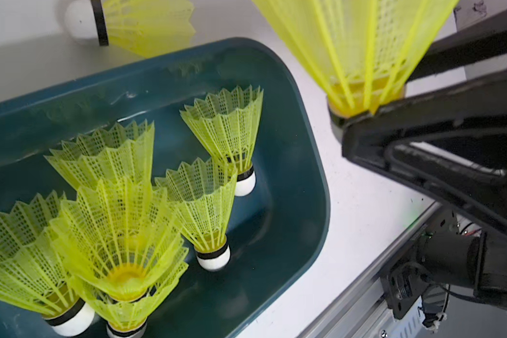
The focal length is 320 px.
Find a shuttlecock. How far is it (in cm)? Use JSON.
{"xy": [138, 20], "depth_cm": 20.8}
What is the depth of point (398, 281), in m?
0.407
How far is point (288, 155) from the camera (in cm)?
27.0
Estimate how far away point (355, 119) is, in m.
0.109
